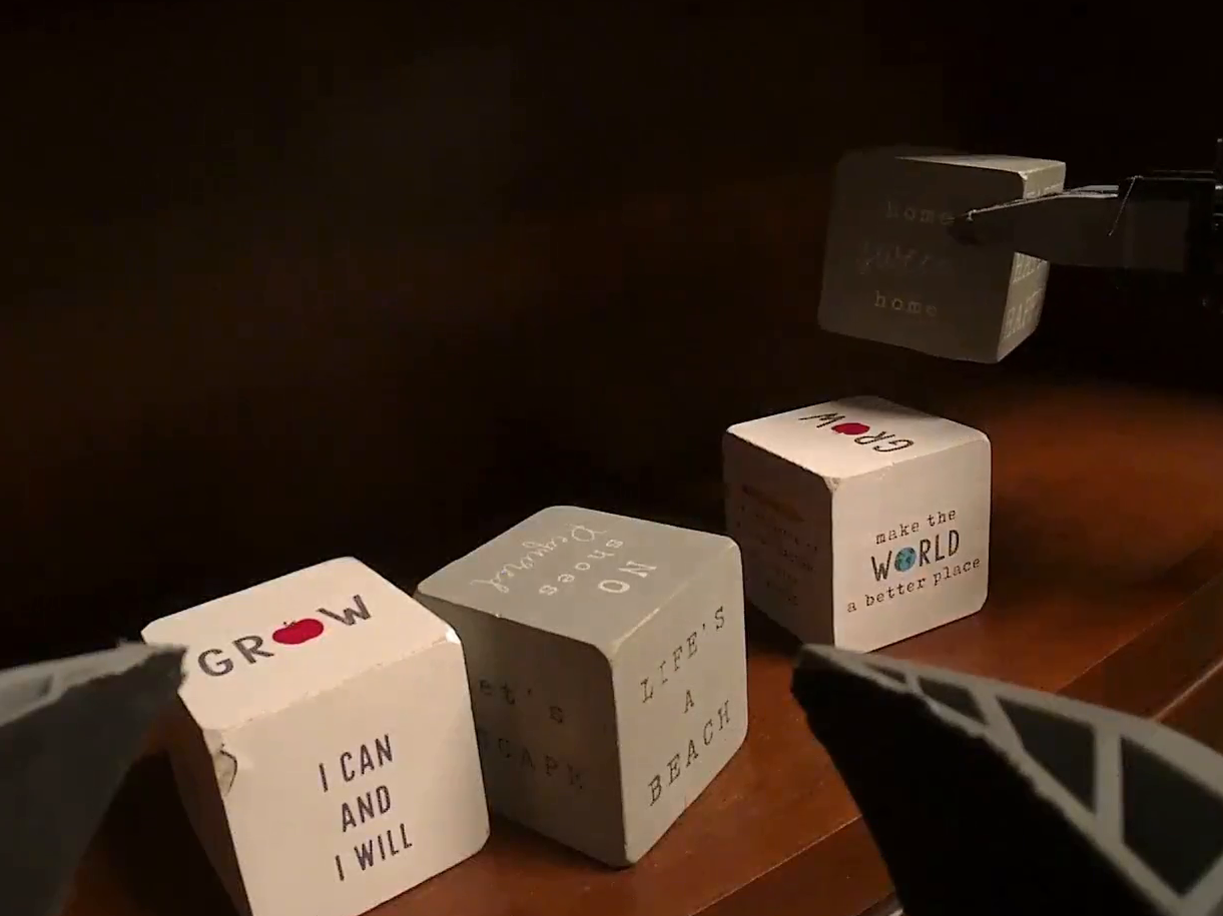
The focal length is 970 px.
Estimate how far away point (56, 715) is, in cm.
8.9
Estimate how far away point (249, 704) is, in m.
0.249
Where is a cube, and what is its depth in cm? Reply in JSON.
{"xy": [596, 626], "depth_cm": 26.8}
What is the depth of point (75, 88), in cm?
40.9
